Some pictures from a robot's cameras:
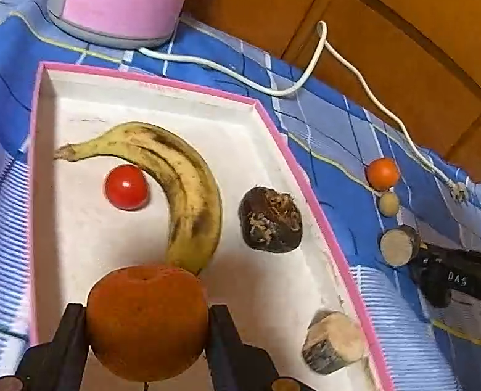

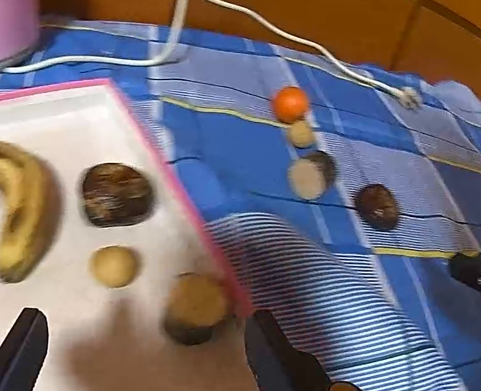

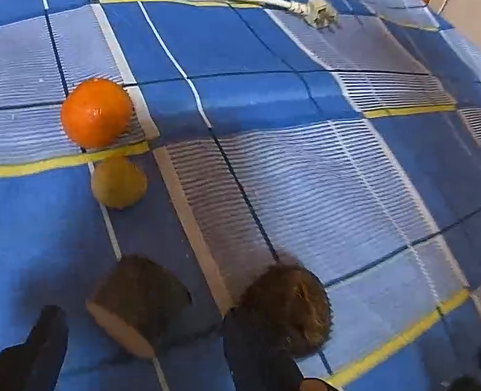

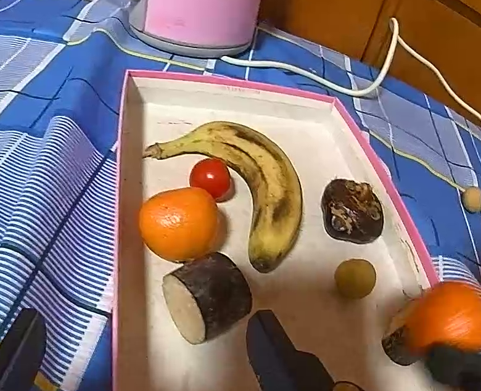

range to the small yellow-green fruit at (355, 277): 8.1 inches
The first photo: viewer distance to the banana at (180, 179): 8.8 inches
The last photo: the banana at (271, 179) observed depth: 9.1 inches
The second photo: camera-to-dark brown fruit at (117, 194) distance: 8.6 inches
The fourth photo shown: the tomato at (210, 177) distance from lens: 8.8 inches
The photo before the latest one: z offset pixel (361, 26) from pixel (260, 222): 7.7 inches
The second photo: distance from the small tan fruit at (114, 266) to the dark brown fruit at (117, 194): 2.0 inches
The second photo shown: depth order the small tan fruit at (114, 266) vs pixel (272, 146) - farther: pixel (272, 146)
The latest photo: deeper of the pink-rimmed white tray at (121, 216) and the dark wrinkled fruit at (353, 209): the dark wrinkled fruit
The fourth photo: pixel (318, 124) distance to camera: 13.3 inches
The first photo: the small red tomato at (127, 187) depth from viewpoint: 8.0 inches
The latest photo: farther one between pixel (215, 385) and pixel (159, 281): pixel (159, 281)
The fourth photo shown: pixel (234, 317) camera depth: 6.3 inches
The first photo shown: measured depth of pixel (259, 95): 16.3 inches
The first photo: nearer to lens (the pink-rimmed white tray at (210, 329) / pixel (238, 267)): the pink-rimmed white tray at (210, 329)
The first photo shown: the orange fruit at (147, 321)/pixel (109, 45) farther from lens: pixel (109, 45)
